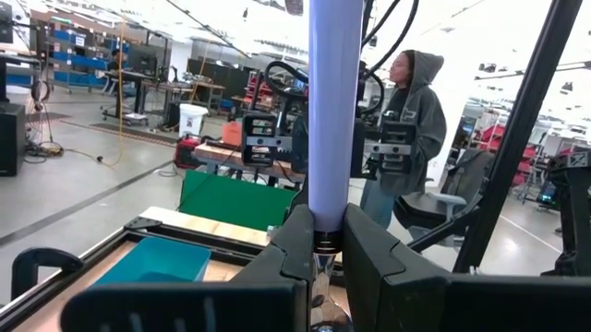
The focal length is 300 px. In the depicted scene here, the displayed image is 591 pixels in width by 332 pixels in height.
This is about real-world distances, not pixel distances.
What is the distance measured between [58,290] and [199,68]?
5.246 m

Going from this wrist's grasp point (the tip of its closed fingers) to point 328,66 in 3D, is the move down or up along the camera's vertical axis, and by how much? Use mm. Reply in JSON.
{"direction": "up", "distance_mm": 48}

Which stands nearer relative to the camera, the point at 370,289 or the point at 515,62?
the point at 370,289

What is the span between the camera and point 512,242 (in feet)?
12.157

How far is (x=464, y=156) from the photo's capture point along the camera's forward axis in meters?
2.545

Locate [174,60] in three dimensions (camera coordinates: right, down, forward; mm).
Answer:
(-2126, -1877, 5164)

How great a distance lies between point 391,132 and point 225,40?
5.306 m

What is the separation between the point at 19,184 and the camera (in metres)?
2.649

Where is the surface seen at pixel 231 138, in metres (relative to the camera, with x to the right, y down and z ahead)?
(-0.430, -0.192, 1.947)

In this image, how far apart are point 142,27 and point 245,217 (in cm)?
488.7

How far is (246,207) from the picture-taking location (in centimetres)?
163.6

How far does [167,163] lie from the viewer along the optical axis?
13.391ft

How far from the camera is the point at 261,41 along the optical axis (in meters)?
5.005

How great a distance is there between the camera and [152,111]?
217.34 inches

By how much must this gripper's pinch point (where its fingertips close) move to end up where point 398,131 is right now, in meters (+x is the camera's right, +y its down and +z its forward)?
(0.099, -0.059, 0.212)

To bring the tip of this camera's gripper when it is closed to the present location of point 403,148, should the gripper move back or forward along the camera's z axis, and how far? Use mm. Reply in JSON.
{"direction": "forward", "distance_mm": 209}

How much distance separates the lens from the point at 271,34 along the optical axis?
16.353 feet

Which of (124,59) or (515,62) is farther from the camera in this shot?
(124,59)

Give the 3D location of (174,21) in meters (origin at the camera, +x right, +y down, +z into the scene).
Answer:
(-2.072, -2.467, 4.983)

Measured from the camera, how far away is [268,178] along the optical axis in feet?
5.613

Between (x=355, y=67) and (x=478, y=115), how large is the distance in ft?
18.858

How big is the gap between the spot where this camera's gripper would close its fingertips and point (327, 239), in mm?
11

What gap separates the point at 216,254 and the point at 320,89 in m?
0.627

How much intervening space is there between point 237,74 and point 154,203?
119.68 inches

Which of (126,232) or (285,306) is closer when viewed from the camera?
(285,306)

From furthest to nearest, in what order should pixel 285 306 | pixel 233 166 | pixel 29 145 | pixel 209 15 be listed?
pixel 209 15
pixel 29 145
pixel 233 166
pixel 285 306

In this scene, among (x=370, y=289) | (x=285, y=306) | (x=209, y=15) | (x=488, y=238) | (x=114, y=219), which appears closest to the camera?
(x=285, y=306)
